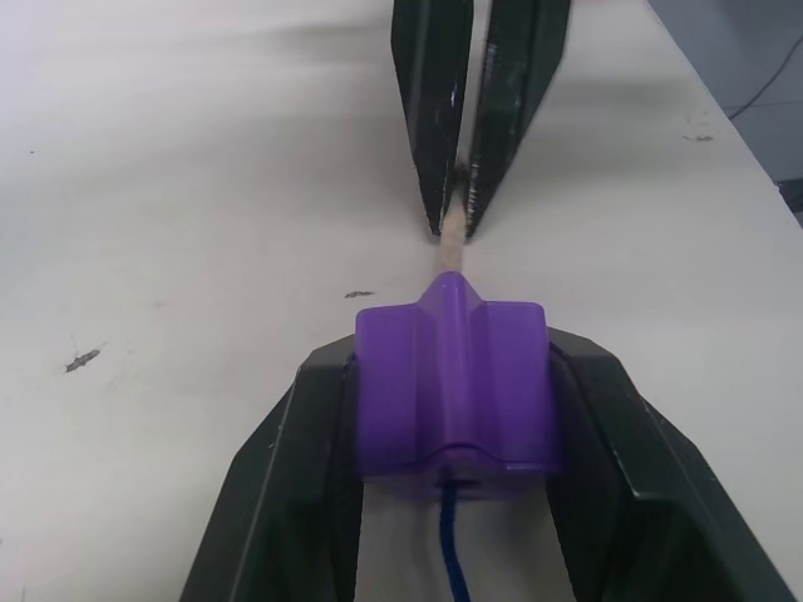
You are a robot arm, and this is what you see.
Operator: How much jaw opening does the purple block located at (456, 406) require? Answer in inches. Reply in plain English.
Robot: The span of the purple block located at (456, 406) from edge to edge is 1.1 inches.
Operator: How far off is the purple block located at (456, 406) from whoever took this picture? Answer in inches. Reply in plain English.
Robot: From the lens, the purple block located at (456, 406) is about 2.6 inches away.
